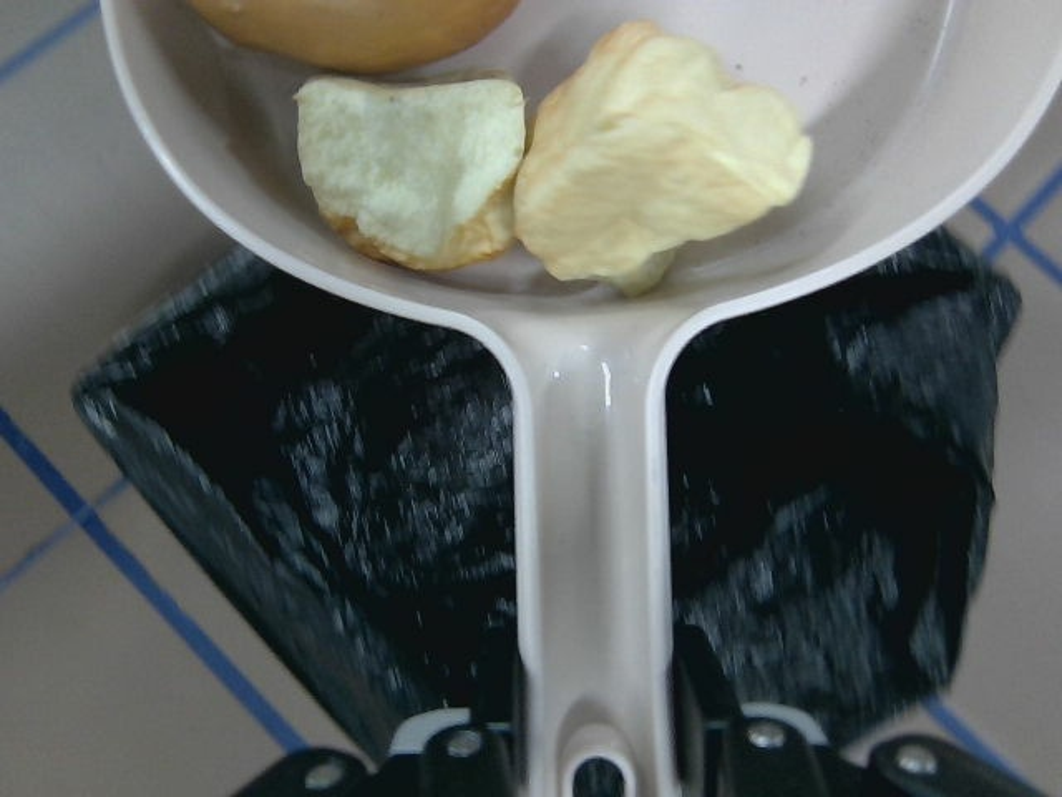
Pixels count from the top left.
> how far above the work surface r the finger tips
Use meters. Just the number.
0.218
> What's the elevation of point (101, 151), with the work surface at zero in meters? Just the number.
0.000
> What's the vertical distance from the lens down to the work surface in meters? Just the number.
0.384
